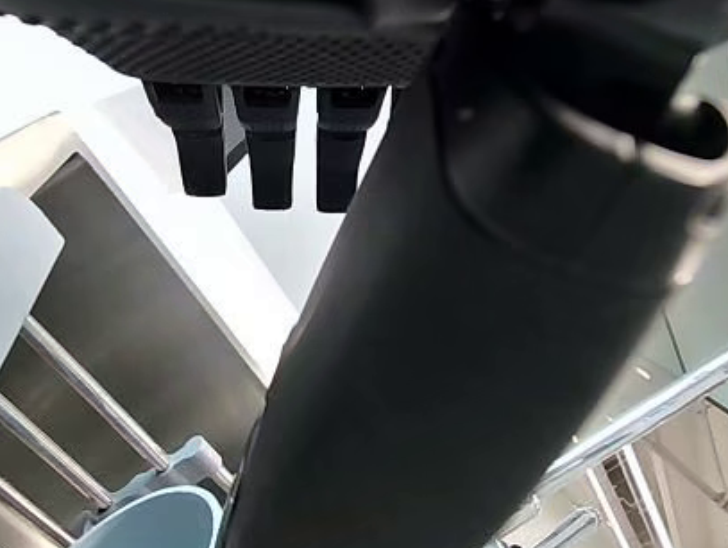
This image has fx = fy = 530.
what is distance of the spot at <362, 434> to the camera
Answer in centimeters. 6.5 centimeters
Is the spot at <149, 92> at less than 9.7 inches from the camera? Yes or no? yes
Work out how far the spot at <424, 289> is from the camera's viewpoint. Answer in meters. 0.055 meters
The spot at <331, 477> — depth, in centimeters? 6.9 centimeters
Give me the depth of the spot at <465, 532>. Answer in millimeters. 71 millimeters
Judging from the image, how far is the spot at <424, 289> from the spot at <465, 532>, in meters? 0.036 meters
